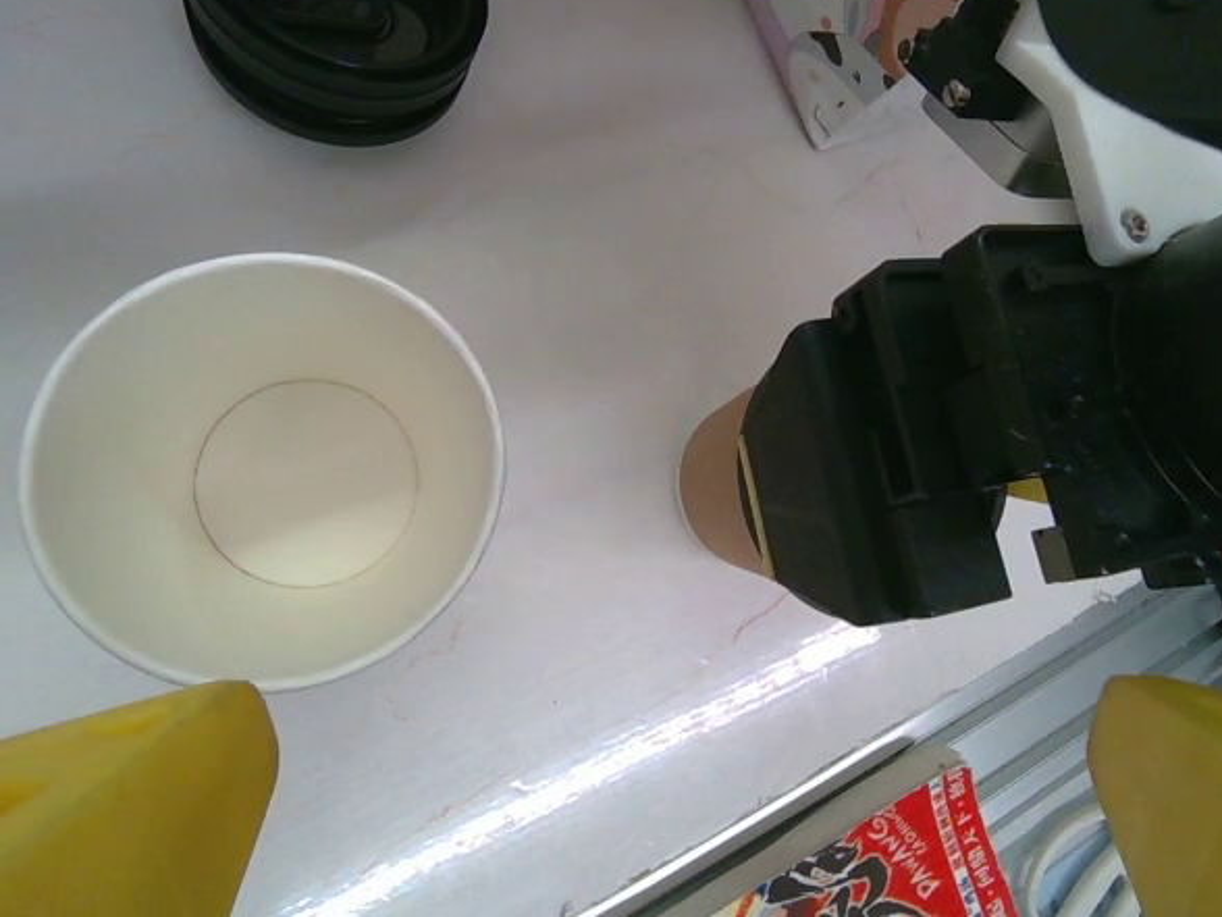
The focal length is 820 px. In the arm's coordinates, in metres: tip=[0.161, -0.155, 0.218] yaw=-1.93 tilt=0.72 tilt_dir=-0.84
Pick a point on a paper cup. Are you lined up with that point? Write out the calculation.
Paper cup: pixel (260, 470)
Where the gripper would land if lowered vertically: (459, 616)
Gap right in the image ≈ -0.062 m
Gap up in the image ≈ 0.046 m
Image right, in the arm's axes = (cos(yaw), sin(yaw)) = (cos(-1.93), sin(-1.93)) = (-0.352, -0.936)
Image up, in the arm's axes = (-sin(yaw), cos(yaw)) = (0.936, -0.352)
Move = gap right * image right + gap up * image up = -0.062 * (-0.352, -0.936) + 0.046 * (0.936, -0.352) = (0.065, 0.042) m
New position = tip + move = (0.161, -0.155) + (0.065, 0.042) = (0.226, -0.113) m
Length of the move = sqrt(0.065^2 + 0.042^2) = 0.077 m
Lined up (within 0.02 m)? 0.077 >= 0.02, so no
